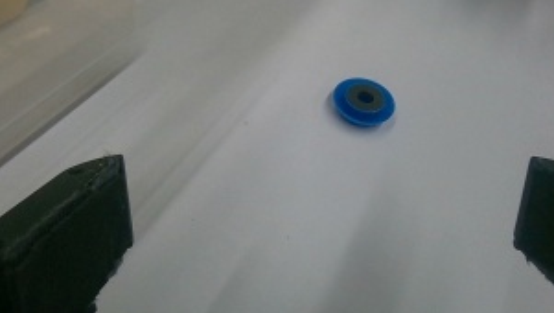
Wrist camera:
Tell me the distance from the viewpoint to the spot at 129,35. (in cm) -> 21.1 cm.
Tell me which of the spot at 313,6 and the spot at 409,286 sits nearer to the lens. -> The spot at 409,286.
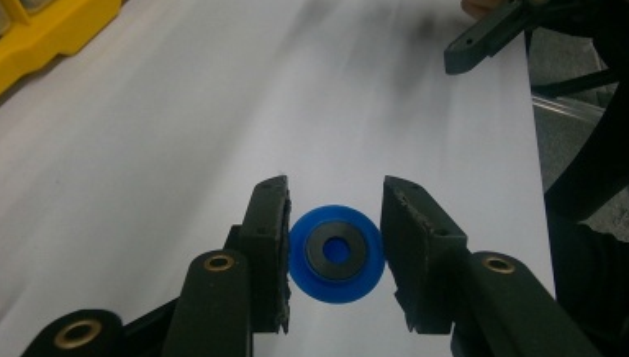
Tell me the distance from the viewpoint to the spot at 264,59. (in cm) -> 24.7 cm.
Tell me which of the spot at 462,113 and the spot at 184,162 sits nearer to the lens. -> The spot at 184,162.
